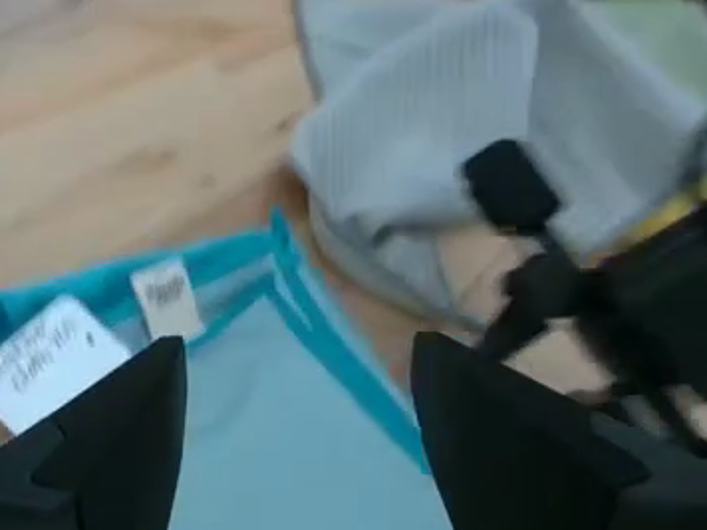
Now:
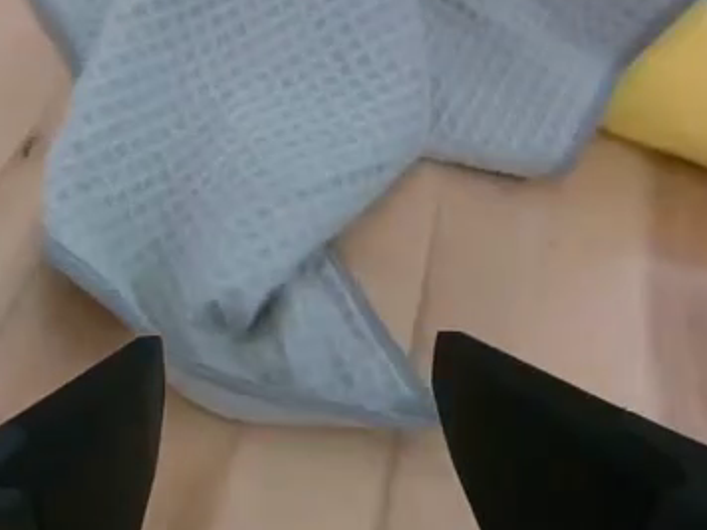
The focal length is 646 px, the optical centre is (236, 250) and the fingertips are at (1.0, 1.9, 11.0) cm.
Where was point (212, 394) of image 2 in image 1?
[347, 259]
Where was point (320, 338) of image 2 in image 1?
[406, 261]
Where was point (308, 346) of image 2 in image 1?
[399, 262]
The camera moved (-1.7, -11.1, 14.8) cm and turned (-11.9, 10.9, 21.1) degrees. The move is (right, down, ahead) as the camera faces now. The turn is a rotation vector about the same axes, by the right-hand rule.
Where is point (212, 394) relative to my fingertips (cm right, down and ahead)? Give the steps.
Same point in image 1: (347, 259)
Lens distortion: small
With the camera's turn undone = (347, 259) rotated by (11.9, -10.9, -21.1) degrees = (197, 108)
Parallax in y = 108 - 394 = -286 px
Pixels from centre = 108 - 250 = -142 px
Depth = (focal length * move down - pixels from centre * move ahead) / parallax = (646 * (-11.1) - (-142) * 14.8) / (-286) = (-7170.6 - (-2101.6)) / (-286) = -5069 / (-286) = 17.7 cm
Right of the camera = (x - centre x) * depth / focal length = (212 - 236) * 17.7 / 646 = -0.7 cm
Down from the camera = (y - centre y) * depth / focal length = (394 - 250) * 17.7 / 646 = 3.9 cm
Offset = (right, down, depth) - fingertips = (-0.7, 3.9, 17.7) - (1.0, 1.9, 11.0) = (-1.7, 2.0, 6.7) cm
Between the fingers? no
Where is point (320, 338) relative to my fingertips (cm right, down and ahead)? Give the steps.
Same point in image 1: (406, 261)
Lens distortion: small
With the camera's turn undone = (406, 261) rotated by (11.9, -10.9, -21.1) degrees = (252, 90)
Parallax in y = 90 - 338 = -248 px
Pixels from centre = 90 - 250 = -160 px
Depth = (focal length * move down - pixels from centre * move ahead) / parallax = (646 * (-11.1) - (-160) * 14.8) / (-248) = (-7170.6 - (-2368)) / (-248) = -4802.6 / (-248) = 19.4 cm
Right of the camera = (x - centre x) * depth / focal length = (320 - 236) * 19.4 / 646 = 2.5 cm
Down from the camera = (y - centre y) * depth / focal length = (338 - 250) * 19.4 / 646 = 2.6 cm
Offset = (right, down, depth) - fingertips = (2.5, 2.6, 19.4) - (1.0, 1.9, 11.0) = (1.5, 0.7, 8.4) cm
Between the fingers? no
